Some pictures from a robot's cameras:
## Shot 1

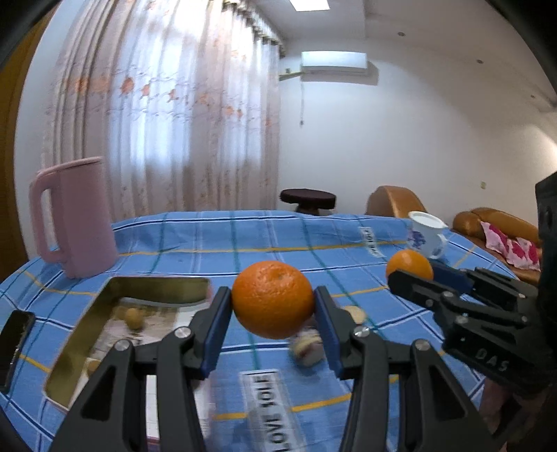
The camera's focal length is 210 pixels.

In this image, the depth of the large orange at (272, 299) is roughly 101mm.
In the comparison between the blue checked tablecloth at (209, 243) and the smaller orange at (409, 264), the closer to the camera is the smaller orange.
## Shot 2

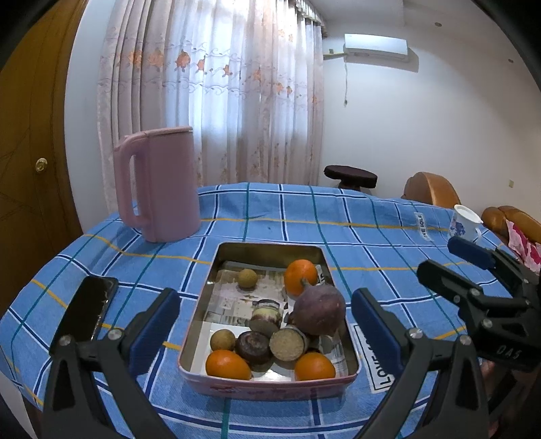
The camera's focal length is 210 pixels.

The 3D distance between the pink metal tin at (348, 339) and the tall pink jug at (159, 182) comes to 362mm.
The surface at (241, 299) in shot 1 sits 105mm from the camera.
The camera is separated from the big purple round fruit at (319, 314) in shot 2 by 160mm.
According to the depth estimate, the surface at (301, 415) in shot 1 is 131mm from the camera.
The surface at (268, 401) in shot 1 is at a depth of 145mm.
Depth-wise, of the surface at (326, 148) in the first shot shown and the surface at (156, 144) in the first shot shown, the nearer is the surface at (156, 144) in the first shot shown.
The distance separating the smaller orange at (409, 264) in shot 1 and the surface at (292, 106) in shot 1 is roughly 2744mm.
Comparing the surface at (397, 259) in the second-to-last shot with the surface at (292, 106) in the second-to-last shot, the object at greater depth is the surface at (292, 106) in the second-to-last shot.
